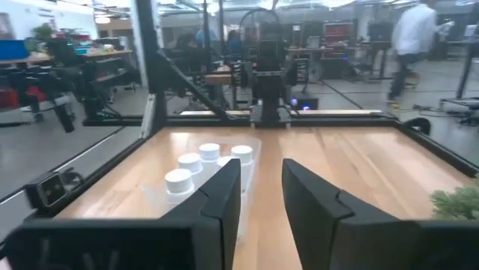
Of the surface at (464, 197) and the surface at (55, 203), the surface at (55, 203) is lower.
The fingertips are 193 mm off the table.
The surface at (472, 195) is 109 mm above the table.
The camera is 250 mm above the table.
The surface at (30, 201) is 28 mm above the table.
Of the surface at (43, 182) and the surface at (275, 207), the surface at (275, 207) is lower.
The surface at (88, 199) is 0 mm above the table.
